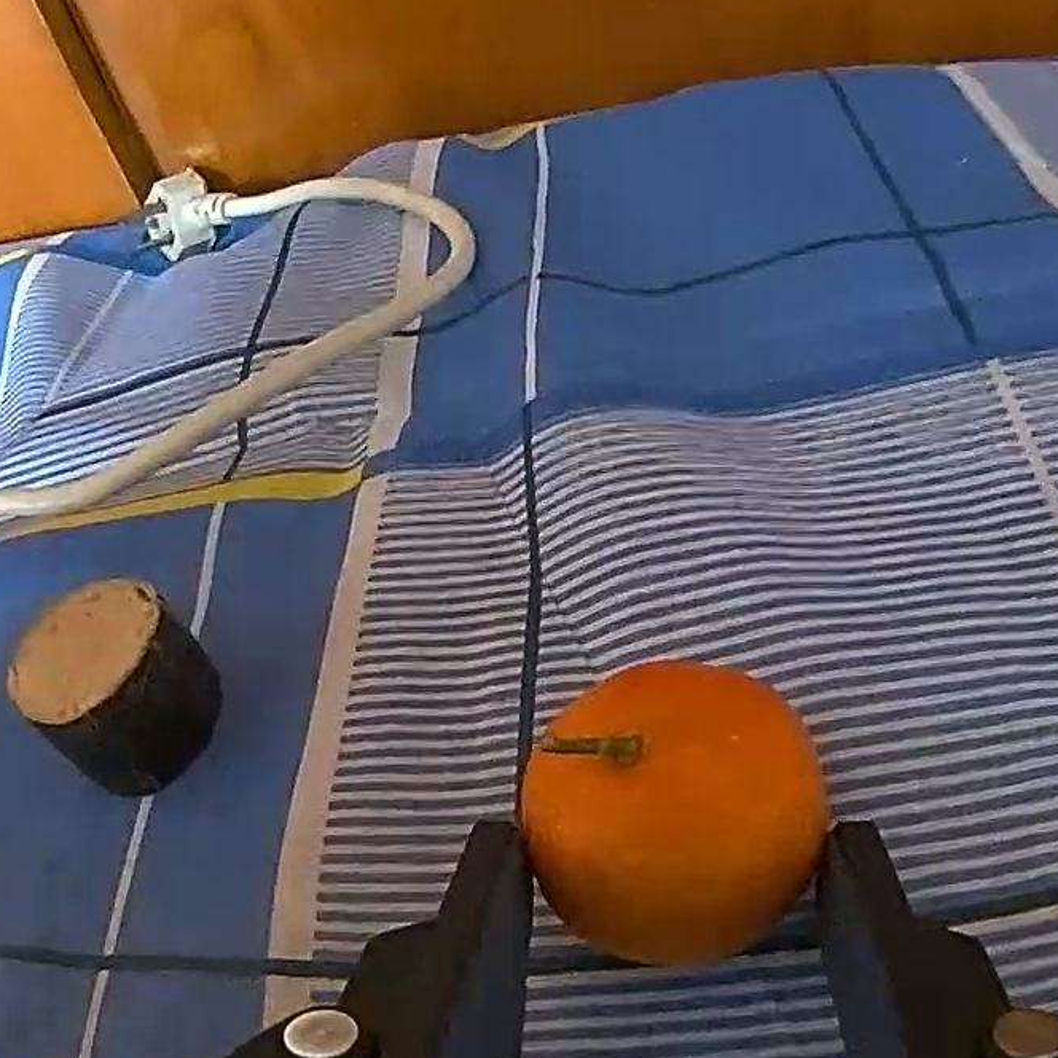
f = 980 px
Q: I'm curious how wide the orange is. (in metres) Answer in a sentence.
A: That'd be about 0.036 meters.
Q: Find the distance between the orange and the camera. (in metres) Tell me briefly.
A: Around 0.108 meters.
